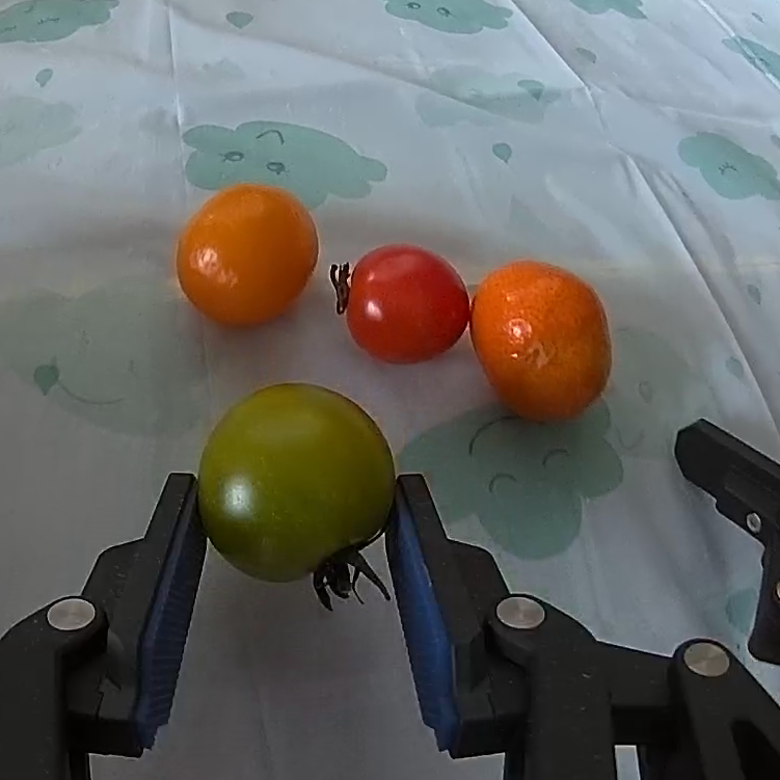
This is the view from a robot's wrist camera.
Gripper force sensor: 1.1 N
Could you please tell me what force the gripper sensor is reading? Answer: The gripper force sensor is reading 1.1 N.
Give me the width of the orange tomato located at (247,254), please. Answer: 1.3in
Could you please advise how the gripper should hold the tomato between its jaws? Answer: Gently, to avoid bruising it.
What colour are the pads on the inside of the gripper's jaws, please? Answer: Blue.
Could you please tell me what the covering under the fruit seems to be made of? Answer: Thin plastic or fabric.
